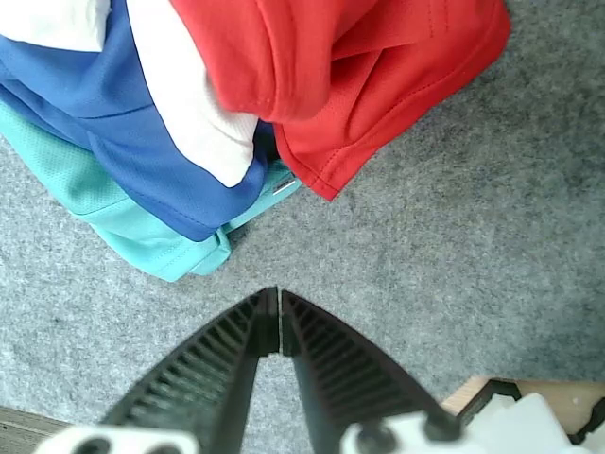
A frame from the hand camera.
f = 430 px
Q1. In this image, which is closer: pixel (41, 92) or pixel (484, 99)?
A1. pixel (41, 92)

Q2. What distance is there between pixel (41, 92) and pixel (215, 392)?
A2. 6.0 inches

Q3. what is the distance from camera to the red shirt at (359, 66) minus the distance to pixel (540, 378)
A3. -1.8 inches

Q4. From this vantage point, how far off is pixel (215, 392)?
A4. 3.4 inches

